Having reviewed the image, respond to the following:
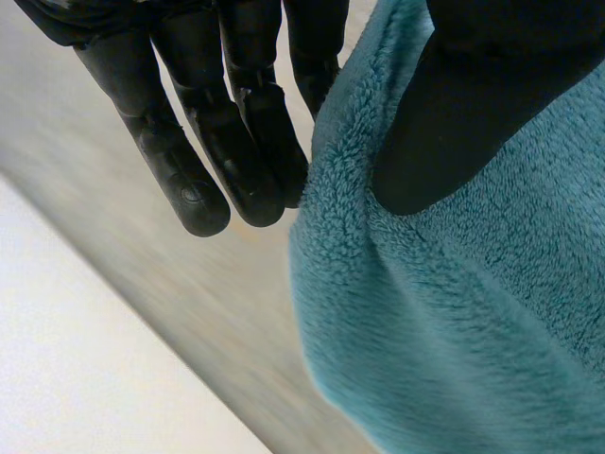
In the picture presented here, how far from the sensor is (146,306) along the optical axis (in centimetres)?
61.2

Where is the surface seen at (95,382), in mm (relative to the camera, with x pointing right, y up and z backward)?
(-297, -218, -525)

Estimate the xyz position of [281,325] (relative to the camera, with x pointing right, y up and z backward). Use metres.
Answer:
(-0.034, -0.147, -0.571)

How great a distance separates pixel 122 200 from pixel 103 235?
0.226 feet

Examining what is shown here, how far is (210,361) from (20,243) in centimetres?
36.7

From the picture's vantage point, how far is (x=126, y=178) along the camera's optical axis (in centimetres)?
63.3

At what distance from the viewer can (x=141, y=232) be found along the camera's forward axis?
0.624 metres

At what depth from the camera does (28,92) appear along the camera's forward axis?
0.666 m

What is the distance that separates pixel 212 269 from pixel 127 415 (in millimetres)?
235

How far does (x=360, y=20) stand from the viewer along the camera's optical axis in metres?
0.584

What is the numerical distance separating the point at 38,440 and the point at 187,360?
0.669ft

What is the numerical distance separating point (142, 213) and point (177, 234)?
7.4cm

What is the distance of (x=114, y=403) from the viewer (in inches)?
20.28

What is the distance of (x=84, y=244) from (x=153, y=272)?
14.0 centimetres

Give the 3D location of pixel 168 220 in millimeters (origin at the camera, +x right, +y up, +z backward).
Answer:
(-224, 16, -616)

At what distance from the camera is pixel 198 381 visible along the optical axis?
566mm

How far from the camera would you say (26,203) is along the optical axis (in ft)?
2.139

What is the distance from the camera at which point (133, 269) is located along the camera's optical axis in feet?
2.039
